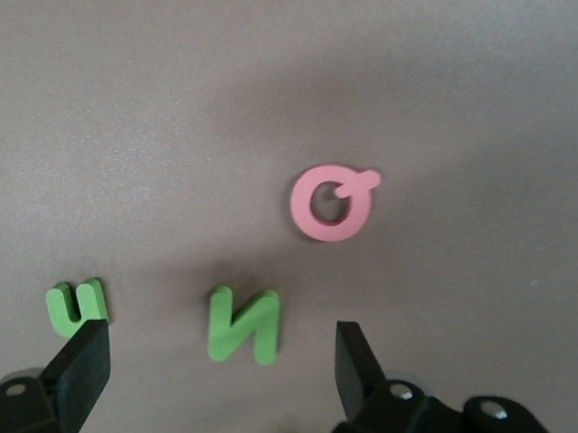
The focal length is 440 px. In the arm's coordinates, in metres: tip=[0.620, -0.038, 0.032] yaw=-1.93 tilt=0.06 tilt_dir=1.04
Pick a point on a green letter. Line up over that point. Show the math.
Green letter: pixel (257, 318)
Going straight down, the gripper lands at: (229, 319)
Error right in the picture ≈ 0.013 m
Error up in the picture ≈ 0.000 m
Picture right, in the arm's axes = (cos(yaw), sin(yaw)) = (cos(-1.93), sin(-1.93)) = (-0.352, -0.936)
Picture up, in the arm's axes = (-sin(yaw), cos(yaw)) = (0.936, -0.352)
Move = error right × picture right + error up × picture up = 0.013 × (-0.352, -0.936) + 0.000 × (0.936, -0.352) = (-0.005, -0.012) m
New position = tip + move = (0.620, -0.038) + (-0.005, -0.012) = (0.615, -0.050) m
Distance to move = √((-0.005)² + (-0.012)²) = 0.013 m
Already lined up (within 0.02 m)? 0.013 < 0.02, so yes
